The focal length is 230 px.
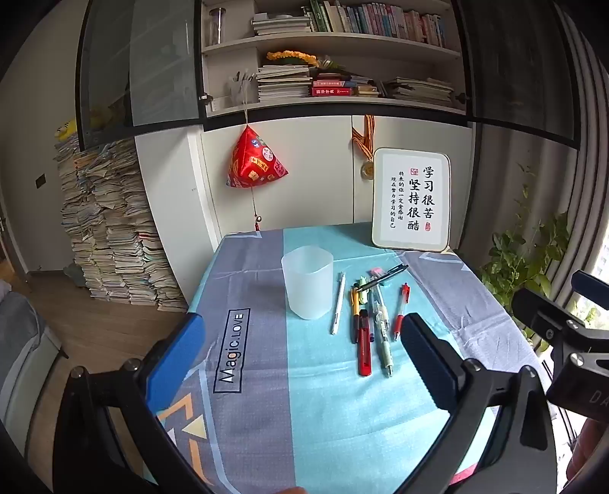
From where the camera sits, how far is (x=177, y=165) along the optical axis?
2.214 ft

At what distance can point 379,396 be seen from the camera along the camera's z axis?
0.770 feet

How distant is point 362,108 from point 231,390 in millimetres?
840

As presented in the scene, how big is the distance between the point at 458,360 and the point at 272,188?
0.796 meters

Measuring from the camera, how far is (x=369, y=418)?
21.1cm

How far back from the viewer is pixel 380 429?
0.195 meters

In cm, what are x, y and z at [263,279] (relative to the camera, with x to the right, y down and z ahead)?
(-8.4, 6.2, 46.0)

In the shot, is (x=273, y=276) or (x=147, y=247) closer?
(x=273, y=276)

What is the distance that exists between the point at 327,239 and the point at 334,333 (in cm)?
29.2

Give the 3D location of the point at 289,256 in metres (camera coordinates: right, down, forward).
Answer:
(-0.025, 0.013, 0.359)

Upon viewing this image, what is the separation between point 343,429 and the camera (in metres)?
0.203

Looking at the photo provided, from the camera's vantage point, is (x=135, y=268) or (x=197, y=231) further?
(x=135, y=268)

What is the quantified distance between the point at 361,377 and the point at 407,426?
0.094 metres

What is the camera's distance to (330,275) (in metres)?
0.343

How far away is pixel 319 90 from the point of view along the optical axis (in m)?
0.648

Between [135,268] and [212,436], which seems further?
[135,268]

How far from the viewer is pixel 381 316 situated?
1.117 feet

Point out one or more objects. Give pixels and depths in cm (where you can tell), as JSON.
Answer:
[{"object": "black pen", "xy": [383, 278], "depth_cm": 40.6}, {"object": "framed calligraphy sign", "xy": [411, 200], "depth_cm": 49.7}, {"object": "white pen", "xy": [338, 303], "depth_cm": 38.0}, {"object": "red utility knife", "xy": [364, 344], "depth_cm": 30.4}, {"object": "frosted plastic cup", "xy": [307, 287], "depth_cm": 32.7}, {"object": "red pen", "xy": [400, 316]}]
